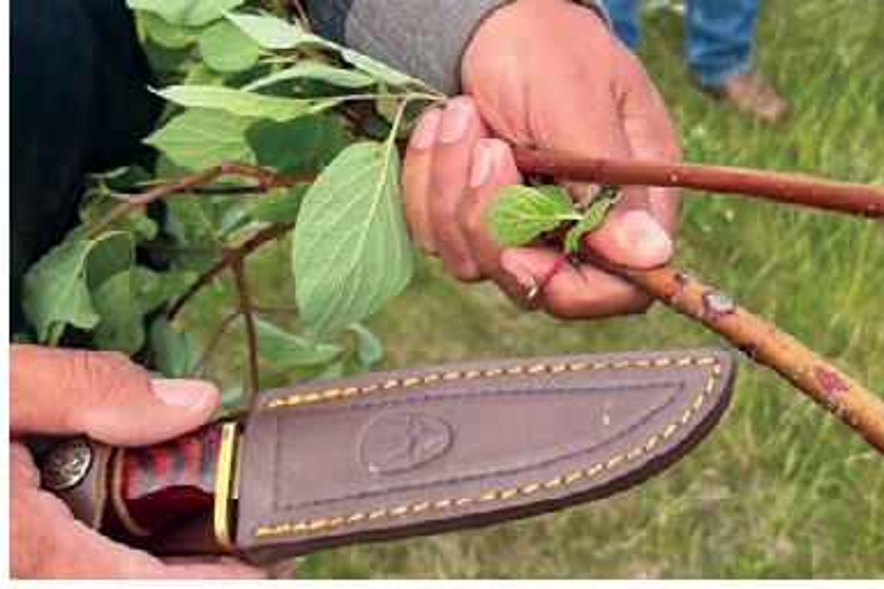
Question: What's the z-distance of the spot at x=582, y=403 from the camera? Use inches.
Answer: 27.6 in or so.

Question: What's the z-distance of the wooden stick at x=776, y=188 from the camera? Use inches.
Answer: 24.2 in or so.

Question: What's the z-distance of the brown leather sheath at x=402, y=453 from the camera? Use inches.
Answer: 27.9 in or so.

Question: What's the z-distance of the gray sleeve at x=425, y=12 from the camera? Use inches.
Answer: 31.6 in or so.

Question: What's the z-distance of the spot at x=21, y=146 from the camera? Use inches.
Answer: 31.4 in or so.

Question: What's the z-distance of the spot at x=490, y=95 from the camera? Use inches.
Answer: 30.4 in or so.

